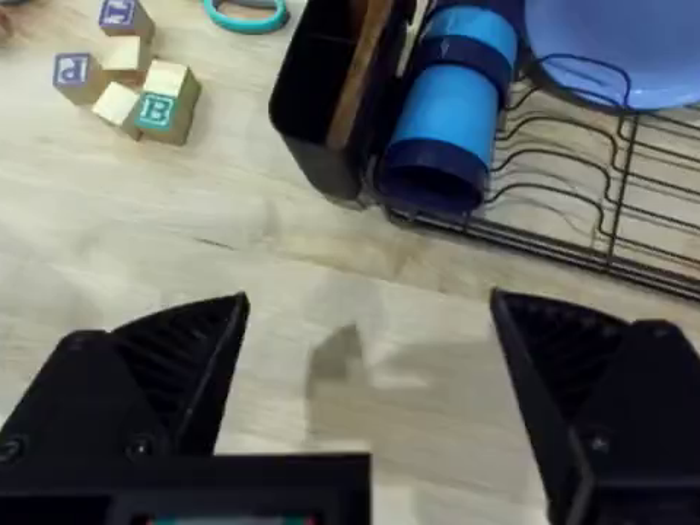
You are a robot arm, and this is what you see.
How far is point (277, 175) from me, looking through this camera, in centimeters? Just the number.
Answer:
44.2
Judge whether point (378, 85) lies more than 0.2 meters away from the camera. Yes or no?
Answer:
yes
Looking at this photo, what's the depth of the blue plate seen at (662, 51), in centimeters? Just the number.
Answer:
38.6
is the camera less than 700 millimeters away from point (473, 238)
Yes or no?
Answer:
yes
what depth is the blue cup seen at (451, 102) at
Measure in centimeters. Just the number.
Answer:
35.1
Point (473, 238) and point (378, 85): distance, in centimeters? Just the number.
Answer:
14.8
